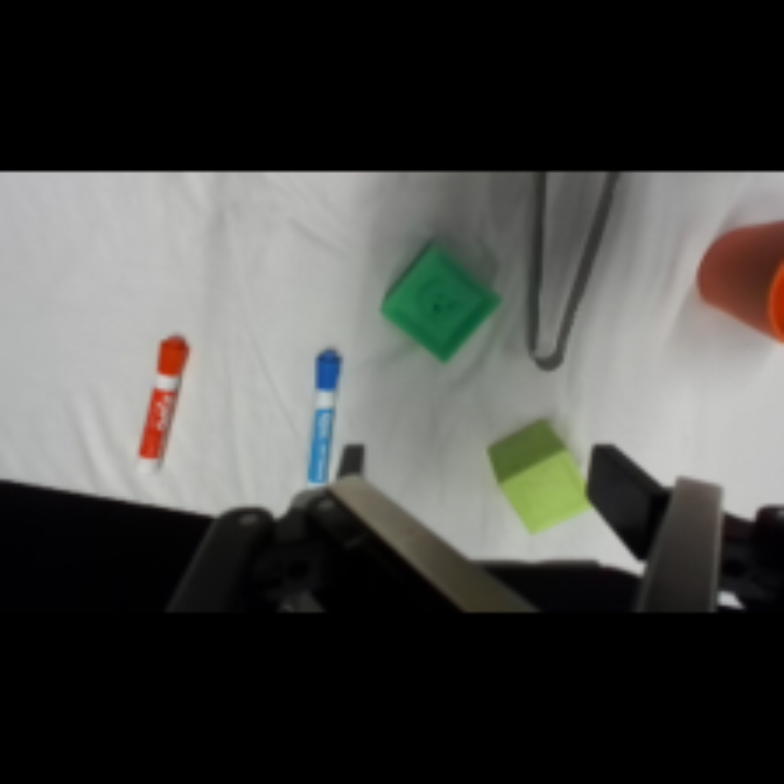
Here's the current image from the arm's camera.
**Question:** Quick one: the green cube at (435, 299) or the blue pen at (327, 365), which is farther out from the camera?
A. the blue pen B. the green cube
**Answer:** A.

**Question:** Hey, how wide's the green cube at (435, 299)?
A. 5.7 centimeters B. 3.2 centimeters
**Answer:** A.

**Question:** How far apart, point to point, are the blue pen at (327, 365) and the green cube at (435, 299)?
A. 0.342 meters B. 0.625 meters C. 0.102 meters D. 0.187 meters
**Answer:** C.

